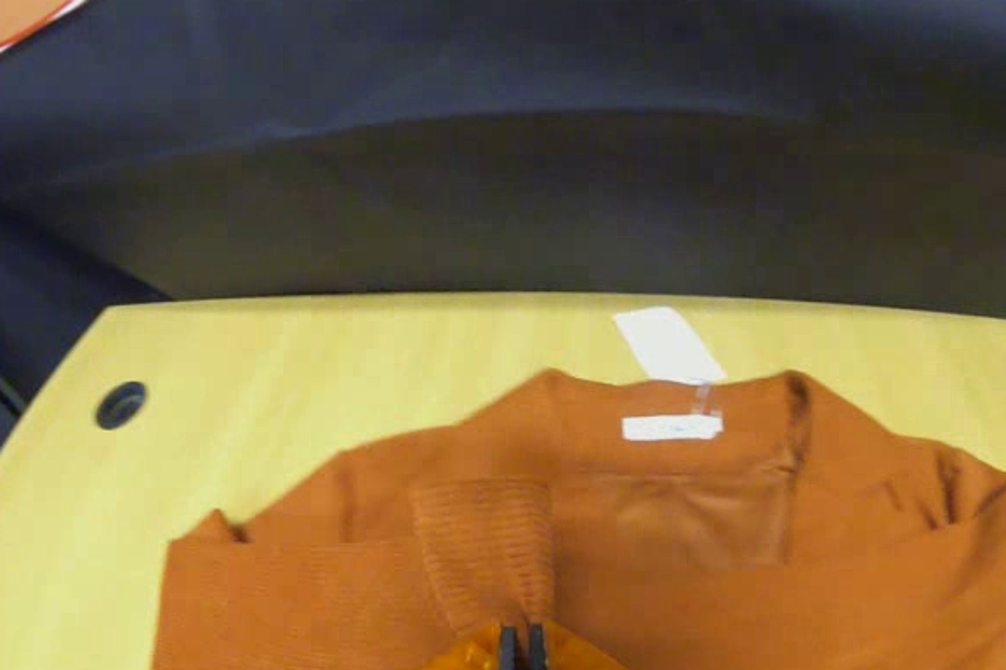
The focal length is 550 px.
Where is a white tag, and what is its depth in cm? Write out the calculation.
Location: (645, 427)
Endpoints: (622, 427), (721, 427)
Apparent span = 721 - 622 = 99 px
Physical span ≈ 5.8 cm
Distance = focal length · physical span / apparent span = 550 · 5.8 / 99 = 32.2 cm
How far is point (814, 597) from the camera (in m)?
0.221
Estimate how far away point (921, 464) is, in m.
0.262
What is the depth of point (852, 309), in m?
0.384
